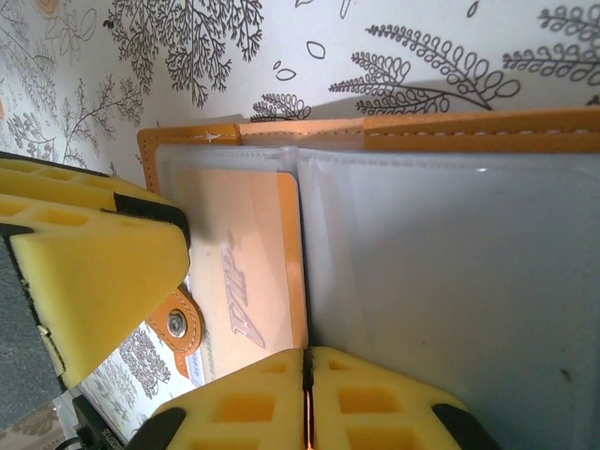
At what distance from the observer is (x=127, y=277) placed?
84 mm

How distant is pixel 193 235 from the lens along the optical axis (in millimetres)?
121

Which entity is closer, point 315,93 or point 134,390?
point 315,93

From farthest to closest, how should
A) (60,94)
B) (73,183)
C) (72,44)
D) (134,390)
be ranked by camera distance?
1. (134,390)
2. (60,94)
3. (72,44)
4. (73,183)

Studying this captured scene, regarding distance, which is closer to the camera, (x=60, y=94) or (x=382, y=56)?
(x=382, y=56)

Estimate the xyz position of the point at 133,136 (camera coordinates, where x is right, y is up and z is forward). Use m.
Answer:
(-0.067, 0.035, 0.145)

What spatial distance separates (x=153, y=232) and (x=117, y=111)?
0.281ft

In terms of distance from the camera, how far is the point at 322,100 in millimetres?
80

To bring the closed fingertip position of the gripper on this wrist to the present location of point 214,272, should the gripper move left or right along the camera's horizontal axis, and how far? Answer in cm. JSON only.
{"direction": "left", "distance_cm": 3.0}

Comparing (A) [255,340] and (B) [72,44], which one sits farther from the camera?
(B) [72,44]

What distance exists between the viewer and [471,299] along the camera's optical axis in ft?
0.201

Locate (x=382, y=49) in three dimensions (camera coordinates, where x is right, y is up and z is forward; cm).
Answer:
(1.5, 3.3, 6.8)

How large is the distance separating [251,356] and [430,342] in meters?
0.063

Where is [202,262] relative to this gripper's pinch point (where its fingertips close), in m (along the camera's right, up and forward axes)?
(-0.034, 0.023, 0.027)

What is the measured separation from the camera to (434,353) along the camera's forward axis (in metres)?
0.069

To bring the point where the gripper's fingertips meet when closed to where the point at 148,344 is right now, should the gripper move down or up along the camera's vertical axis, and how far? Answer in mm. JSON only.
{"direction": "down", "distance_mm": 31}

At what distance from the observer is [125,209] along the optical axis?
11.3cm

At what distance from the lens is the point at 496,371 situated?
0.201 ft

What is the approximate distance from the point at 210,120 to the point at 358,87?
5.3 cm

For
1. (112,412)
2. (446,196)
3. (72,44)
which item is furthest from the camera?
(112,412)

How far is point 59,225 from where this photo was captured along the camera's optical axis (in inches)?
3.02

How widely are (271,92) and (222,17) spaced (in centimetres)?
2.5

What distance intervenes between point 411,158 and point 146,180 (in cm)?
10.7

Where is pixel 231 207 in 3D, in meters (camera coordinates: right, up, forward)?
(-0.020, 0.005, 0.102)

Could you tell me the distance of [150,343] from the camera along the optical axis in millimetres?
199

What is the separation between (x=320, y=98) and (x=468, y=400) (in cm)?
6.7

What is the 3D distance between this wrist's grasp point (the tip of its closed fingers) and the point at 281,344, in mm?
11
